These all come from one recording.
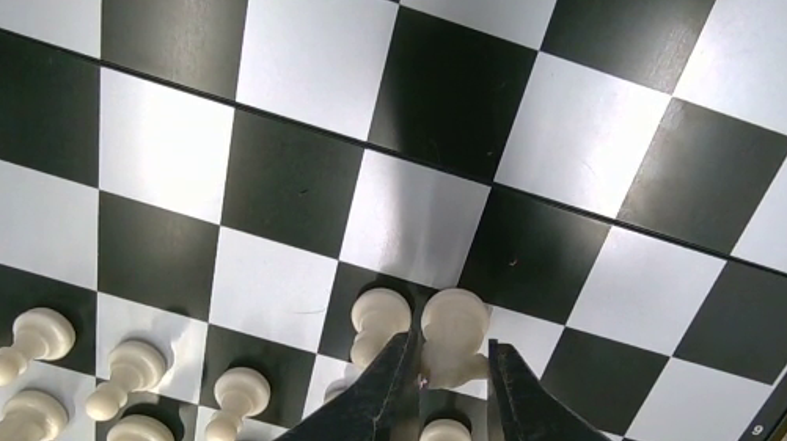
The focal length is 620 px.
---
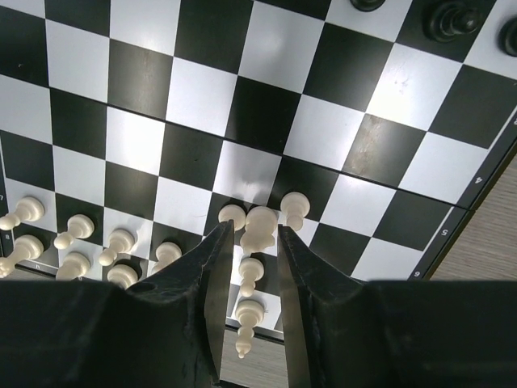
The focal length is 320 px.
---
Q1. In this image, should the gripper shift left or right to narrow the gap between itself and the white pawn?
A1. left

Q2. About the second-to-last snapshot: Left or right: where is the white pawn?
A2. left

